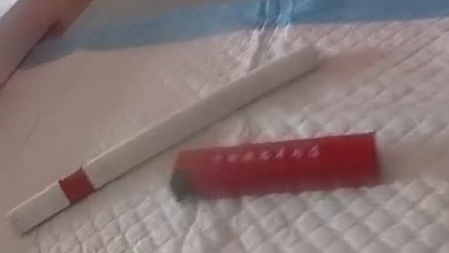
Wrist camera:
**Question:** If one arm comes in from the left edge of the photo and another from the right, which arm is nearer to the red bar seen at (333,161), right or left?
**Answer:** Right

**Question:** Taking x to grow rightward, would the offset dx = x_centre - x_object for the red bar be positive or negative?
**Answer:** Negative

